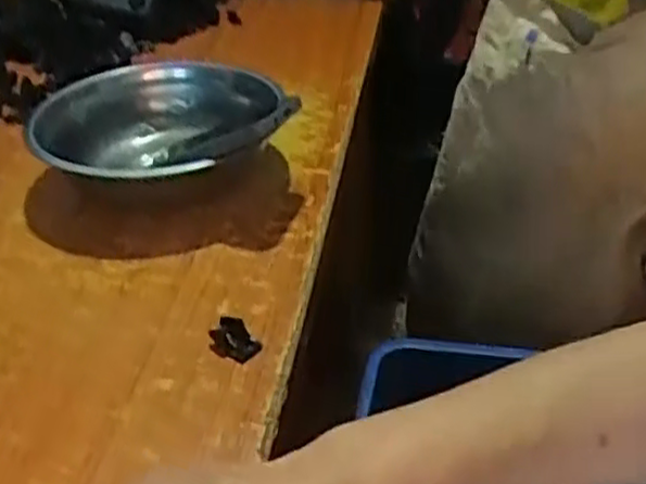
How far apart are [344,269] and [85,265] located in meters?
0.823

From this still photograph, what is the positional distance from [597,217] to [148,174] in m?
0.719

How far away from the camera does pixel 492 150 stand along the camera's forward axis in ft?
2.979

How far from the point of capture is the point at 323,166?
2.154ft

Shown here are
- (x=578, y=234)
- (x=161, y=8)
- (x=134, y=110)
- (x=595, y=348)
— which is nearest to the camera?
(x=595, y=348)

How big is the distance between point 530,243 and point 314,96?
18.16 inches

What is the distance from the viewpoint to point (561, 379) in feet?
1.258

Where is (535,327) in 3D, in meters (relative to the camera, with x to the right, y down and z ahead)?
(0.343, 0.137, 1.277)

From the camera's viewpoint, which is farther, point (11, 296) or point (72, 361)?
point (11, 296)

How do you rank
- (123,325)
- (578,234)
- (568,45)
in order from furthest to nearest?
(578,234) > (568,45) > (123,325)

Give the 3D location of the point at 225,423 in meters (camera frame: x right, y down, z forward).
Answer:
(-0.054, 0.100, 0.439)

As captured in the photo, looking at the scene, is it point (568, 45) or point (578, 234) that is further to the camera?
point (578, 234)

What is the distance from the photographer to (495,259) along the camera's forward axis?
1.128 metres

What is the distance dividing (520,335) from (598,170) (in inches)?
14.22

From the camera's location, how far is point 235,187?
0.592 m

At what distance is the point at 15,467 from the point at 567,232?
86.7cm

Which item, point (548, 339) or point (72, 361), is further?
point (548, 339)

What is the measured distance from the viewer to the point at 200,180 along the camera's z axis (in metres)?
0.584

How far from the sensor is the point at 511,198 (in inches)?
40.34

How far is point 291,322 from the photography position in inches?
19.81

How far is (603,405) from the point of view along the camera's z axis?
1.216ft

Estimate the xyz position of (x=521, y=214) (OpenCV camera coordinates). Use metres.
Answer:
(0.265, -0.037, 1.055)

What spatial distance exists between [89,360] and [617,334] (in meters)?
0.303
